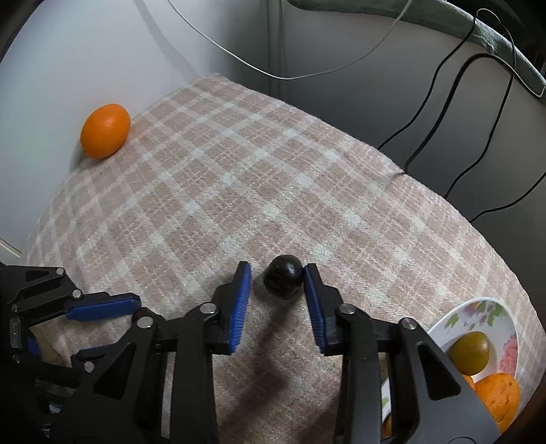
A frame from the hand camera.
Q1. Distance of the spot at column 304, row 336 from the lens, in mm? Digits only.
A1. 114

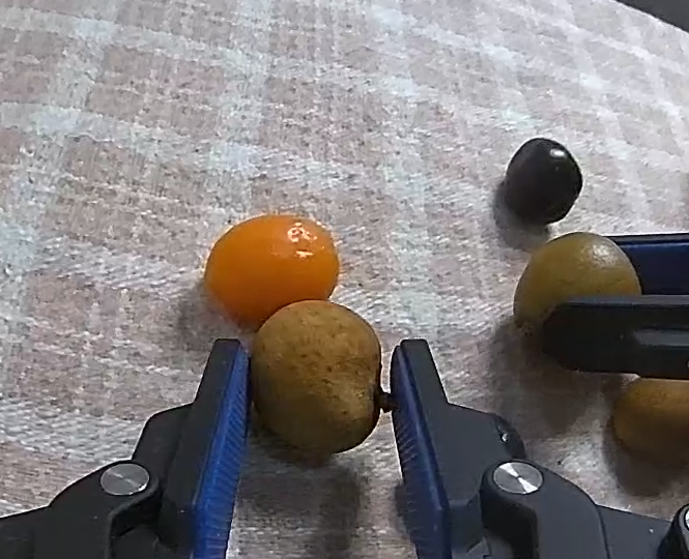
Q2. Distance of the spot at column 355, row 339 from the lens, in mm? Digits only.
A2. 121

